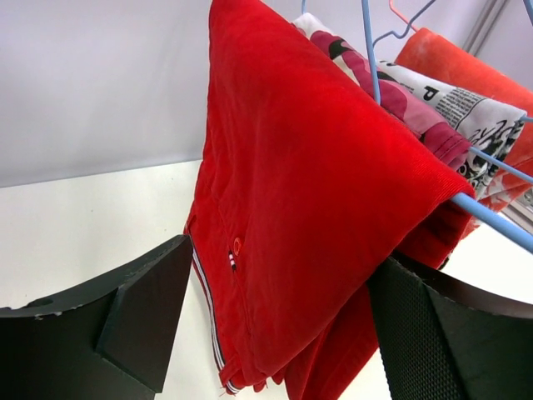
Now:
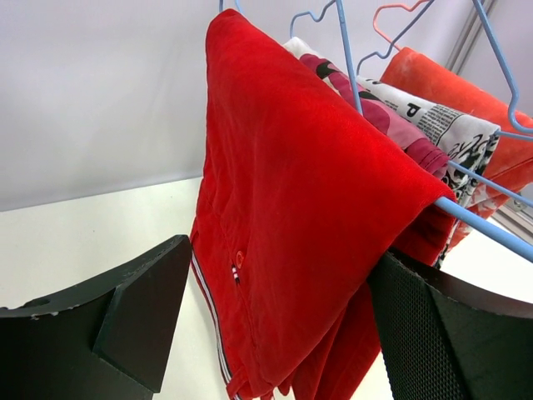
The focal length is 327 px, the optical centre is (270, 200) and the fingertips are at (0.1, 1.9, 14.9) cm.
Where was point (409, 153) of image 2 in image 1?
[426, 140]
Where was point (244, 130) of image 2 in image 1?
[246, 112]
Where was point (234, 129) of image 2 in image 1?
[236, 110]
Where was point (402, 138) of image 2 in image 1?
[420, 122]
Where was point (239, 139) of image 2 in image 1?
[241, 121]
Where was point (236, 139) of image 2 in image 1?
[237, 121]
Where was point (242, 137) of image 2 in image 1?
[244, 119]
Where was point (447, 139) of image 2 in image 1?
[467, 125]
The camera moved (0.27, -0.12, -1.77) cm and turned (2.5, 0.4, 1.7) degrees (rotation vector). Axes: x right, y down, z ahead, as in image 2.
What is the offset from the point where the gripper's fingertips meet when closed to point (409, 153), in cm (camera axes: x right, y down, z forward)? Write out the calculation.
Same point in image 1: (426, 140)
Lens distortion: small, but there's too little parallax to triangulate reliably
Depth by eye ≈ 29.7 cm
Right of the camera = (x - centre x) × depth / focal length = (409 - 270) × 29.7 / 327 = 12.6 cm
Down from the camera = (y - centre y) × depth / focal length = (153 - 200) × 29.7 / 327 = -4.3 cm
From the fingertips = (right, down, depth) - fingertips = (12.6, -4.3, 29.7) - (0.1, 1.9, 14.9) = (12.5, -6.2, 14.8) cm
Would the fingertips close on that exact spot? no
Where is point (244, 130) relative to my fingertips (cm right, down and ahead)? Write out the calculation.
Same point in image 1: (246, 112)
Lens distortion: small
Corrected for the turn = (246, 112) rotated by (-2.5, -0.4, -1.7) degrees = (242, 128)
Parallax in x = 242 - 244 = -2 px, too small to triangulate
Depth by eye ≈ 19.9 cm
Right of the camera = (x - centre x) × depth / focal length = (244 - 270) × 19.9 / 327 = -1.6 cm
Down from the camera = (y - centre y) × depth / focal length = (130 - 200) × 19.9 / 327 = -4.3 cm
From the fingertips = (right, down, depth) - fingertips = (-1.6, -4.3, 19.9) - (0.1, 1.9, 14.9) = (-1.7, -6.2, 5.0) cm
Would the fingertips close on that exact spot? no
